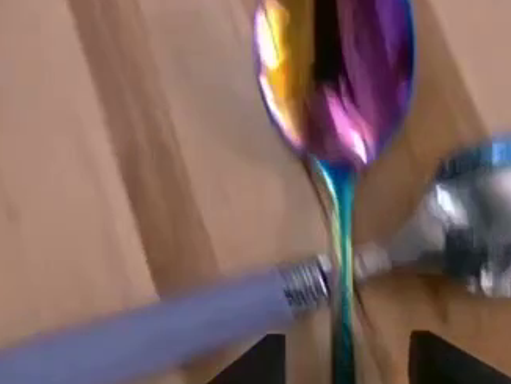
* **jaw alignment to the silver spoon at x=478, y=234:** right: 2.8 centimeters, up: 2.4 centimeters
* **the silver spoon at x=478, y=234 depth along approach from the gripper tips:** 0.9 centimeters
